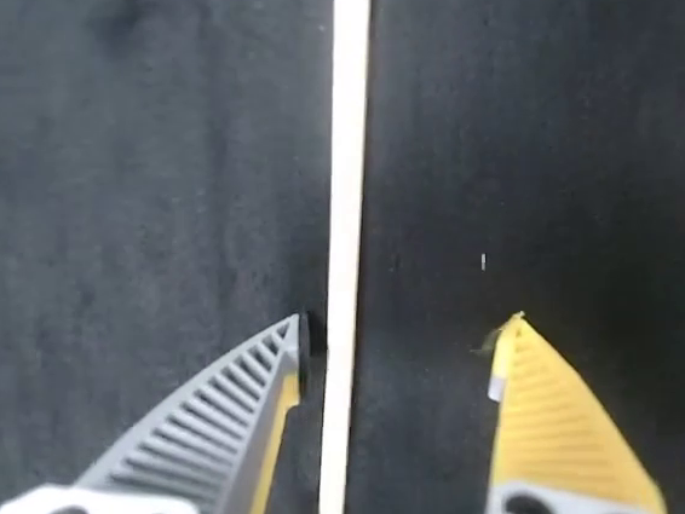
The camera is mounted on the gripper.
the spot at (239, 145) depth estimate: 11.1 centimeters
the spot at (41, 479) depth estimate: 13.9 centimeters
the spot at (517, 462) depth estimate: 8.8 centimeters
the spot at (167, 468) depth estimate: 8.6 centimeters
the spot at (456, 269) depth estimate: 11.7 centimeters
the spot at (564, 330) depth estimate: 12.1 centimeters
